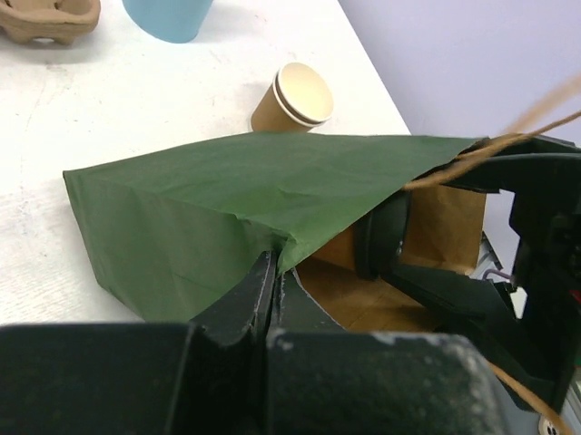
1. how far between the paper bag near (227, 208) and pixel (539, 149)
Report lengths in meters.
0.163 m
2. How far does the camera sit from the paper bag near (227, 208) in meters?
0.159 m
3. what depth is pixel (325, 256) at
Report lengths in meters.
0.253 m
